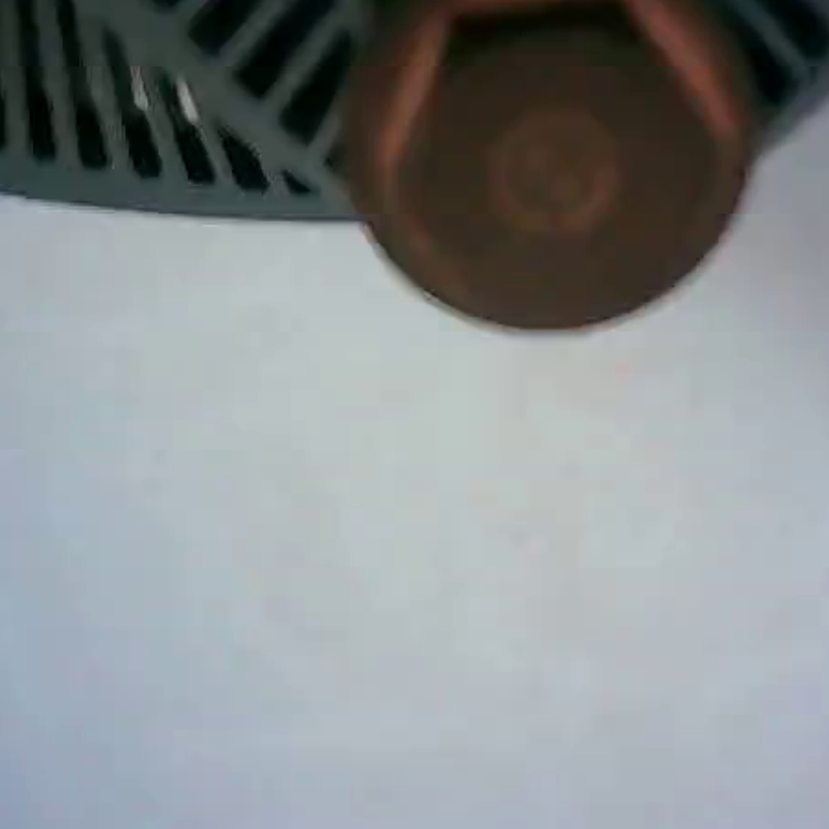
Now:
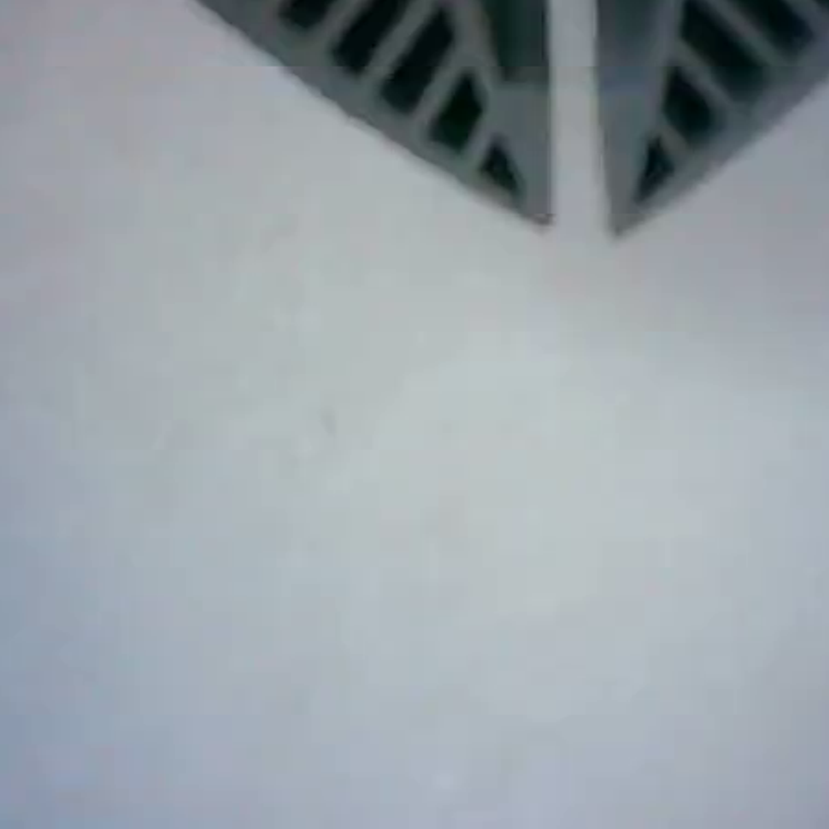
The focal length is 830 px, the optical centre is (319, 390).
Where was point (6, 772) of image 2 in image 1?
out of view
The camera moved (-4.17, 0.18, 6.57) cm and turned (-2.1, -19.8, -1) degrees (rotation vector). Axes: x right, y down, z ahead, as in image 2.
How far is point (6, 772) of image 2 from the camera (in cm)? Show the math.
In image 1: out of view, so can't triangulate
Depth ≈ 14.9 cm
